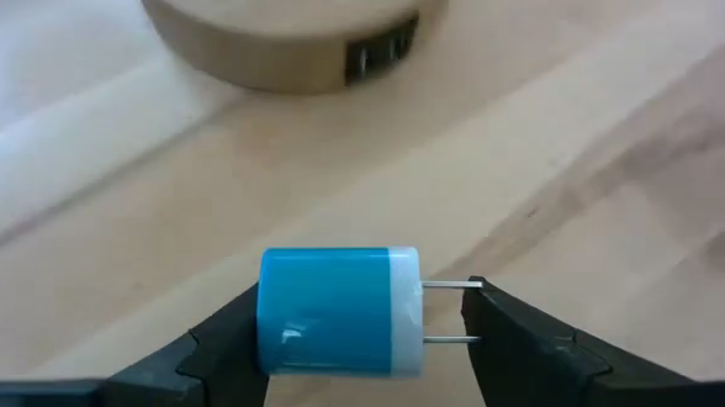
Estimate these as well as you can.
how far is the blue plug adapter at 337,307 away from the gripper tips
Give it in cm. Digits only.
=> 3.1
